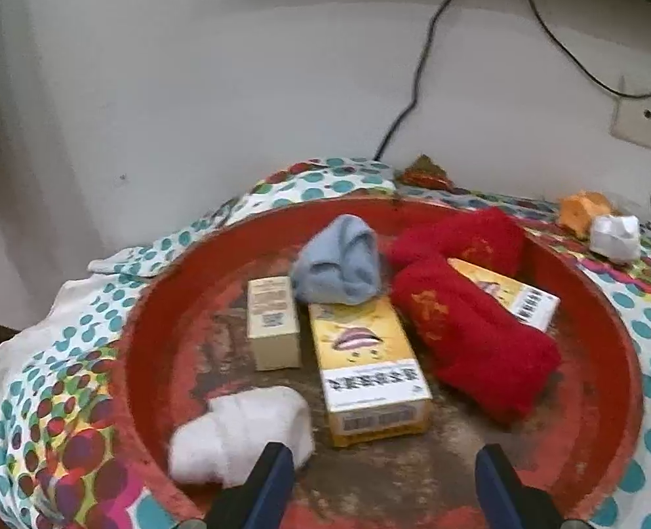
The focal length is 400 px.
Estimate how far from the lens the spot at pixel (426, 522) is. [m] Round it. 0.15 meters.
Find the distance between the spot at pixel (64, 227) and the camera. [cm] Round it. Estimated at 77 centimeters.
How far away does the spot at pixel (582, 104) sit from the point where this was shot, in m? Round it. 0.39 meters or so.
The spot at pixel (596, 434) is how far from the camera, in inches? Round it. It's 7 inches away.
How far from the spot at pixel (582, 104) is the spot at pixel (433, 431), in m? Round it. They're about 0.43 meters apart.
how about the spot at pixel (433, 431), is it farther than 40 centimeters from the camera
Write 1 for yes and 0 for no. 0
